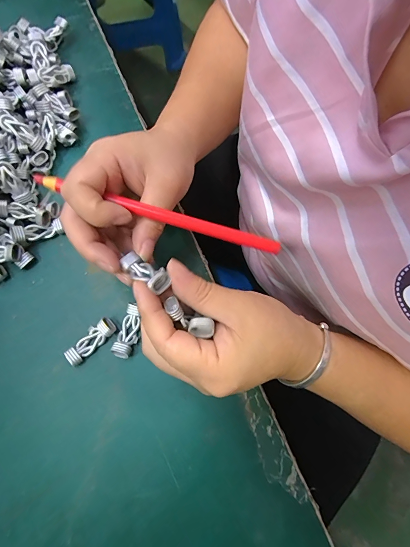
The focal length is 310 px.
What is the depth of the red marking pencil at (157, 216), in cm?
21.2
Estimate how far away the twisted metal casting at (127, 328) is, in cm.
26.1
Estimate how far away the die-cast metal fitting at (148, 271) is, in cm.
20.5
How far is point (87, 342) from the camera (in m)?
0.253
